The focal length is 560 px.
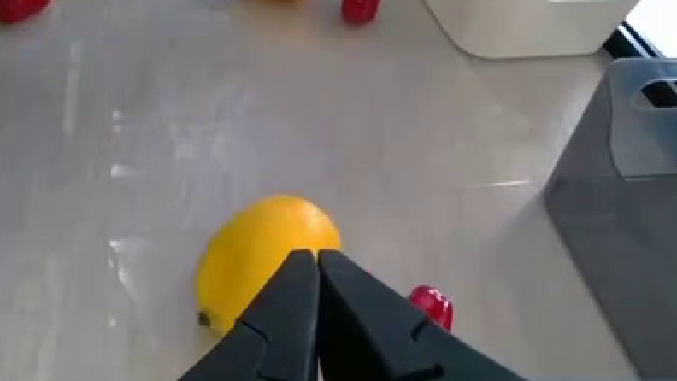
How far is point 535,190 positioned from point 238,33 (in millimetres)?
212

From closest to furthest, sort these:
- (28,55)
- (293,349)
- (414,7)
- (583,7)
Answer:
(293,349)
(28,55)
(583,7)
(414,7)

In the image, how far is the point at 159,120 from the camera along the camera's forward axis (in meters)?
0.305

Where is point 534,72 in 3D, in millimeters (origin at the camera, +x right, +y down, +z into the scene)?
(135, -83, 405)

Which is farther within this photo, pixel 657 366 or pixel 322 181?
pixel 322 181

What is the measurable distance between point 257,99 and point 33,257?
0.155 meters

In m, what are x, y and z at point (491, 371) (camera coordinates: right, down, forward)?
(0.017, 0.020, 0.065)

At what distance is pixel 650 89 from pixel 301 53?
7.85 inches

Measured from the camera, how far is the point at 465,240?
11.67 inches

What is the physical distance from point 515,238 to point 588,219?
0.120 feet

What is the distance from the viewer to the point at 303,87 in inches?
13.66

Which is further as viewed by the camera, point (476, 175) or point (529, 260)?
point (476, 175)

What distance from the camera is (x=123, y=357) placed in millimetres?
219

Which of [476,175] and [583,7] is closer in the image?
[476,175]

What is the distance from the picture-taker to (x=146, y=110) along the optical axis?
30.8 centimetres

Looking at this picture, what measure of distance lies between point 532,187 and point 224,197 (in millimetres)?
175

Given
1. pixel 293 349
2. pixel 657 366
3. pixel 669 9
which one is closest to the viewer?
pixel 293 349

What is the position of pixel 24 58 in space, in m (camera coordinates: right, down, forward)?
(-0.190, -0.080, 0.314)

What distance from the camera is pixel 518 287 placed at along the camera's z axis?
11.21 inches

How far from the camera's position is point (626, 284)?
0.863ft

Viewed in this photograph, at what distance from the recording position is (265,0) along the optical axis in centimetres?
40.1

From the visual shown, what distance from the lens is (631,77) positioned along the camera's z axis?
0.289 metres

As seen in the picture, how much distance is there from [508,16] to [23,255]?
0.321 metres
